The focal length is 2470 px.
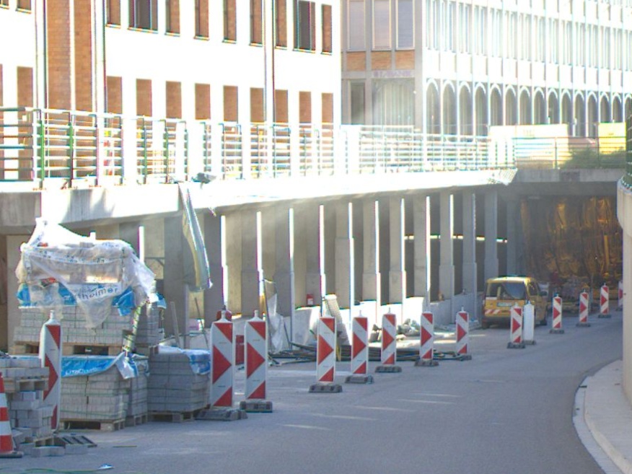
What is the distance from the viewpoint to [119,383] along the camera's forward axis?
1045 inches

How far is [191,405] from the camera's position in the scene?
28.8 metres

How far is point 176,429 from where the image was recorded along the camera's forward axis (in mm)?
26942

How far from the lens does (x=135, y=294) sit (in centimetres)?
2716

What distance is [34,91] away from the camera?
73290 mm

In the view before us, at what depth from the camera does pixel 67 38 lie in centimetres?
7633

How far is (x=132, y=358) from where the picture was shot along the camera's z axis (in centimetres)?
2653

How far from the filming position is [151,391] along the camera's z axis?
27.7 metres

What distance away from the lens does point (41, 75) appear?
75620mm
